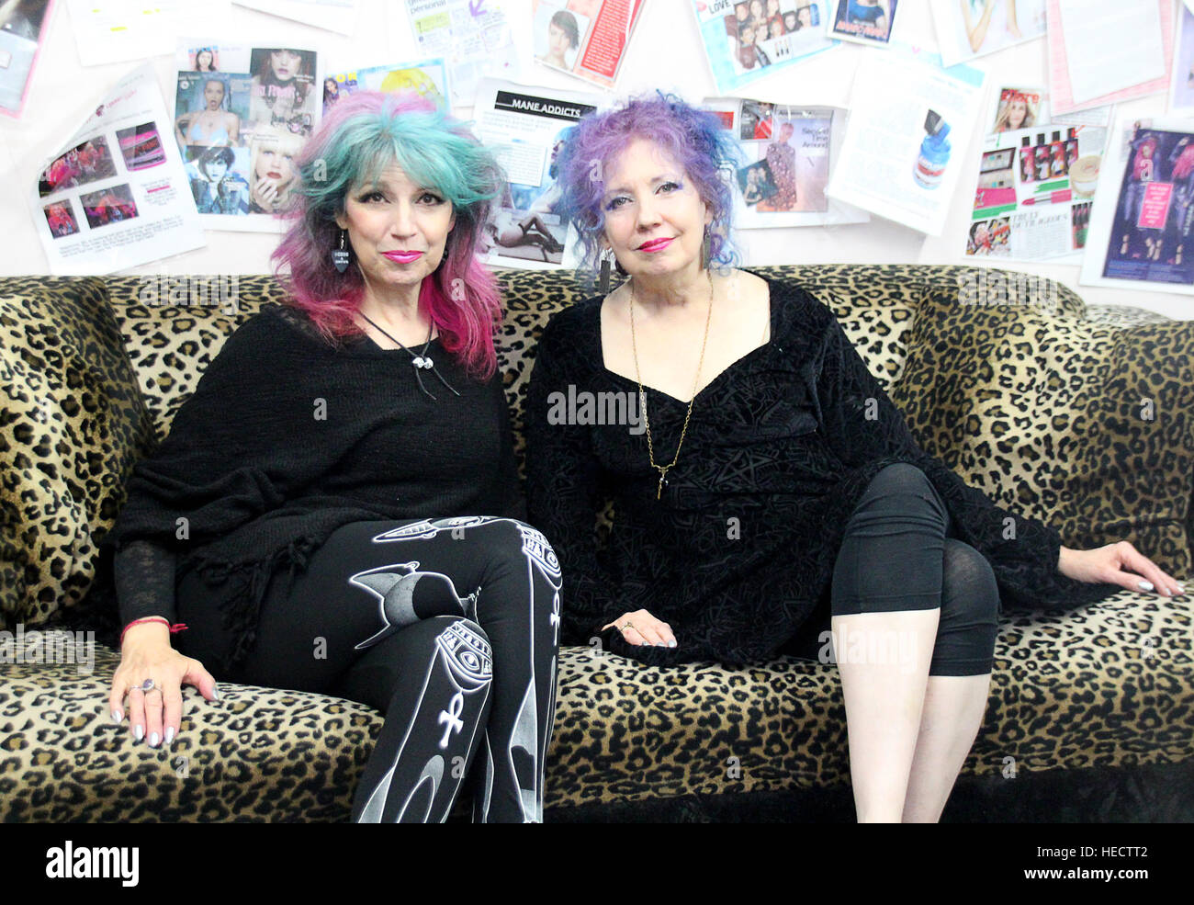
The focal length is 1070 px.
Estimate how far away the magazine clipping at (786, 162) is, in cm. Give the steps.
Opposite edges: (704, 100), (868, 220)
True size: about 41.7 cm
Apparent size = sqrt((868 - 704)^2 + (220 - 100)^2) = 203 px
Distance from the camera = focal length * true size / apparent size = 1070 * 41.7 / 203 = 219.8 cm
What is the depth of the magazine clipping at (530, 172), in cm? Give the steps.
Opposite edges: (537, 88), (515, 267)
True size: about 35.8 cm
Apparent size = sqrt((537 - 515)^2 + (267 - 88)^2) = 180 px
Distance from the camera = focal length * true size / apparent size = 1070 * 35.8 / 180 = 212.8 cm
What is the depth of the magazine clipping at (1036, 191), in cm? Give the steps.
Opposite edges: (966, 255), (1107, 126)
True size: about 39.8 cm
Apparent size = sqrt((1107 - 966)^2 + (255 - 126)^2) = 191 px
Distance from the camera = focal length * true size / apparent size = 1070 * 39.8 / 191 = 223.0 cm
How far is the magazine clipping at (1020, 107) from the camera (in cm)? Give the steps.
Opposite edges: (993, 122), (1043, 121)
True size: about 10.2 cm
Apparent size = sqrt((1043 - 993)^2 + (122 - 121)^2) = 50 px
Distance from the camera = focal length * true size / apparent size = 1070 * 10.2 / 50 = 218.3 cm
